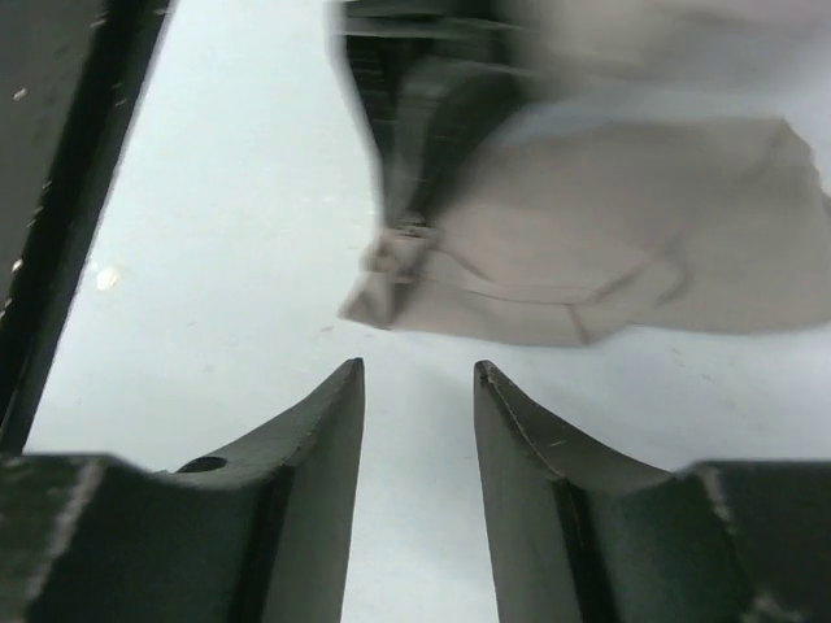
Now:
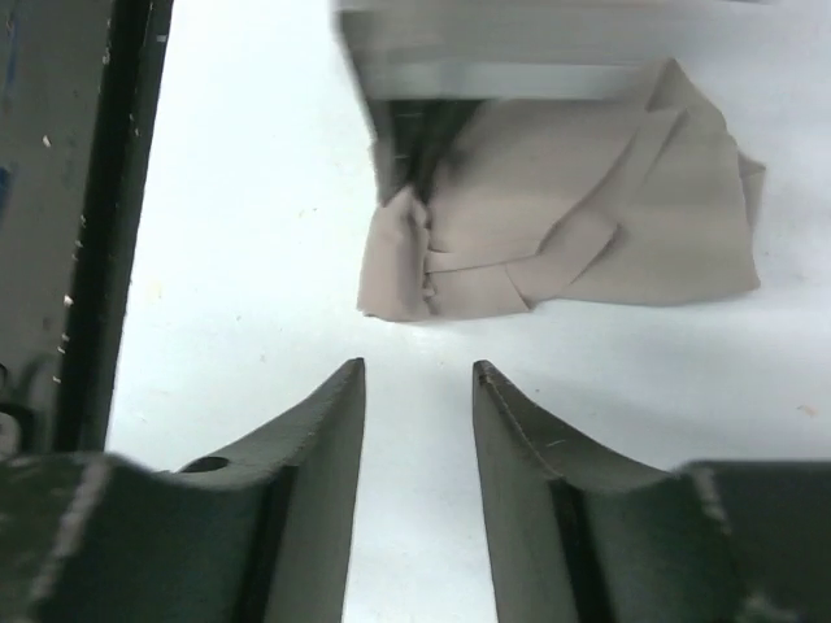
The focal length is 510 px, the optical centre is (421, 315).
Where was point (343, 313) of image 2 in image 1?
[297, 340]
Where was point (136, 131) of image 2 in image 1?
[122, 99]
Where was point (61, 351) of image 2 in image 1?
[4, 314]
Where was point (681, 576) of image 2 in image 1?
on the gripper
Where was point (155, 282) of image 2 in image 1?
[113, 266]
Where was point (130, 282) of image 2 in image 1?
[87, 260]
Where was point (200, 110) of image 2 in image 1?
[189, 100]
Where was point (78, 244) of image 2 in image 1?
[40, 207]
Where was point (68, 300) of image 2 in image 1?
[20, 263]
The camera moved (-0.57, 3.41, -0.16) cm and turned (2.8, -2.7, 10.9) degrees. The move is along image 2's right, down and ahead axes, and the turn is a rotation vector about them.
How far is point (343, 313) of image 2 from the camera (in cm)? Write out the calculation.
Same point in image 1: (297, 340)
Lens distortion: small
With the camera's turn undone = (297, 340) rotated by (-2.8, 2.7, -10.9) degrees = (331, 385)
Disparity in y = 385 - 313 = 72 px
Pixels from centre = 385 - 315 = 70 px
Depth = (focal length · move down - pixels from centre · move ahead) / disparity = (510 · 3.41 - 70 · (-0.16)) / 72 = (1739.1 - (-11.2)) / 72 = 1750.3 / 72 = 24.3 cm
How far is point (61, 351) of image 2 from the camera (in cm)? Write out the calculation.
Same point in image 1: (4, 314)
Lens distortion: small
With the camera's turn undone = (4, 314) rotated by (-2.8, 2.7, -10.9) degrees = (50, 413)
Disparity in y = 413 - 351 = 62 px
Pixels from centre = 413 - 315 = 98 px
Depth = (focal length · move down - pixels from centre · move ahead) / disparity = (510 · 3.41 - 98 · (-0.16)) / 62 = (1739.1 - (-15.68)) / 62 = 1754.78 / 62 = 28.3 cm
